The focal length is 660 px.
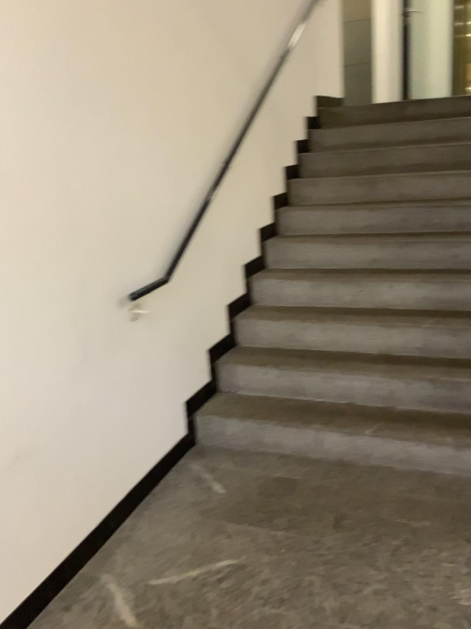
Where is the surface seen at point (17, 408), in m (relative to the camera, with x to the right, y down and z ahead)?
(-0.66, 0.28, 1.99)

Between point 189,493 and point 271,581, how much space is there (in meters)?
0.66

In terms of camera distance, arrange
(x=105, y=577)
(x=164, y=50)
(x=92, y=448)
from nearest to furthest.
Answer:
(x=105, y=577)
(x=92, y=448)
(x=164, y=50)

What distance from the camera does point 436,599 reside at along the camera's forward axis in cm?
207

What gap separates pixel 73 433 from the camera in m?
2.28

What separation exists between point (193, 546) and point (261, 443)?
0.75m

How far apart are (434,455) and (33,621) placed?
1691mm

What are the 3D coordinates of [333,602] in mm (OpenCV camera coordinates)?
(307, 901, 2079)

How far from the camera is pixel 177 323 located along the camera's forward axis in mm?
3036

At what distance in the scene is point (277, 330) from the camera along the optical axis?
3.59 m

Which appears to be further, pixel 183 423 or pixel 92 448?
pixel 183 423

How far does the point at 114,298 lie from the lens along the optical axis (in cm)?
251

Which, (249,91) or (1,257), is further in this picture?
(249,91)

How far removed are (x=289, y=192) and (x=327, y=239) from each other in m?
0.72

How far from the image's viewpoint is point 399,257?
3.87 metres

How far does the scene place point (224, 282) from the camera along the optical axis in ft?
11.6

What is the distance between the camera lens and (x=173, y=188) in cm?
295

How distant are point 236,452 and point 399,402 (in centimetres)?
78

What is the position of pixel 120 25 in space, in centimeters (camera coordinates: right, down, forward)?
(-43, -108, 247)

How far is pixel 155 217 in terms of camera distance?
279cm

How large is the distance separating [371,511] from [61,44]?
2.01 m

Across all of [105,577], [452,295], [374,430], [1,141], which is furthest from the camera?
[452,295]
